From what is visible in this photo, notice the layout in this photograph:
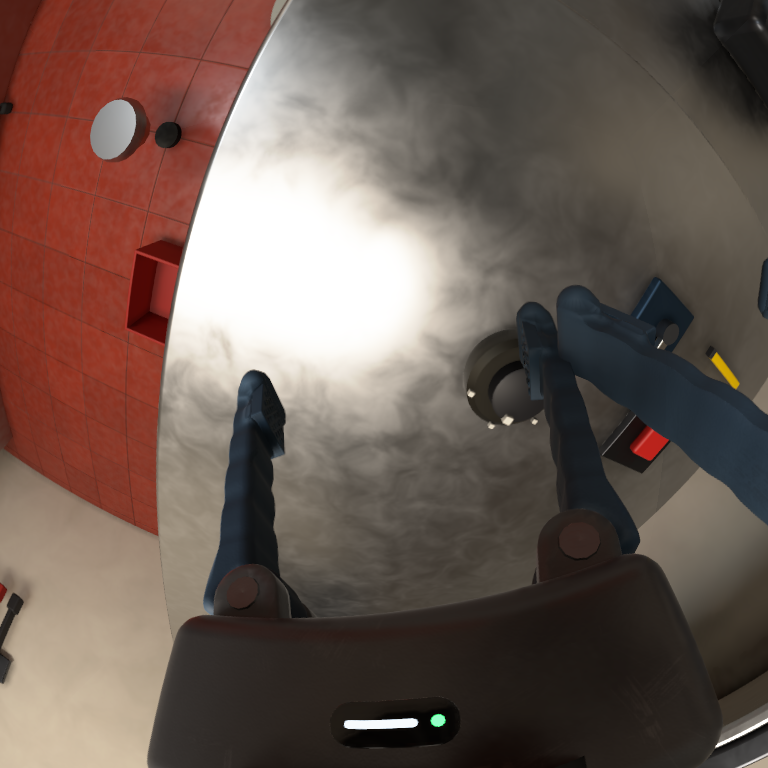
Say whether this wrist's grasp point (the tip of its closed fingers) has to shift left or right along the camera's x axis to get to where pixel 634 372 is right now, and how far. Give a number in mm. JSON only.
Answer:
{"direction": "right", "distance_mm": 68}

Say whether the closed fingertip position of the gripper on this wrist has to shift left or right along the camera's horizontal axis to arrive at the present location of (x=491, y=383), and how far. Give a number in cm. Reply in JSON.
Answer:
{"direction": "right", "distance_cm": 10.4}

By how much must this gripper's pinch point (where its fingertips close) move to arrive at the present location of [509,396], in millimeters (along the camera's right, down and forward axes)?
(121, 23, 170)

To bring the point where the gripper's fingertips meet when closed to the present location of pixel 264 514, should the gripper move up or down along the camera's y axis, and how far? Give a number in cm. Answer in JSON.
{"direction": "down", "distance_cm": 5.5}

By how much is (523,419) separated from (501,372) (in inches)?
2.39

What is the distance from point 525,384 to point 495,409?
40mm

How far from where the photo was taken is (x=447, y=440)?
17.45 inches

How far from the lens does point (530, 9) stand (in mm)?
185

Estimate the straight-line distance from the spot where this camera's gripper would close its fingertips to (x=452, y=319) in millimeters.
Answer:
202

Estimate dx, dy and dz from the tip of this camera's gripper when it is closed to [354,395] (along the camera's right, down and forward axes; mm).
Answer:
(-38, 24, 229)

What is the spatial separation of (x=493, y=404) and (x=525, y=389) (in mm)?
36

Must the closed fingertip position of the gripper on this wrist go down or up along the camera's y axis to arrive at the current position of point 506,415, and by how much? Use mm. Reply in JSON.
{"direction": "down", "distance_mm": 43}

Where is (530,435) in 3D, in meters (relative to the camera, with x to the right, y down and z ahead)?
(0.193, 0.068, 0.444)

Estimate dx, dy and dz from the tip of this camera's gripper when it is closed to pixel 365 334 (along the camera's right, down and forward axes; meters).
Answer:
(-0.024, -0.040, 0.190)

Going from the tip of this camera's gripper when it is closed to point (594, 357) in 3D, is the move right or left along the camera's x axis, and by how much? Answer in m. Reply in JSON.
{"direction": "right", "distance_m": 0.064}

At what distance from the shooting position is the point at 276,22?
0.197 m

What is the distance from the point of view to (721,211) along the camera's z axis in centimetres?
27.3

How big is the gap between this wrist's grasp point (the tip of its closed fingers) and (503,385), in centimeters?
19.8

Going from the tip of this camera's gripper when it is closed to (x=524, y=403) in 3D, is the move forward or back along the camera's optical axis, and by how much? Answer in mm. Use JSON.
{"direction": "forward", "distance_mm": 175}

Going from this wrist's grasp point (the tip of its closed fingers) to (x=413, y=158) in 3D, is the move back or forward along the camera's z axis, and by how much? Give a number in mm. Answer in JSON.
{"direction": "forward", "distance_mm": 100}
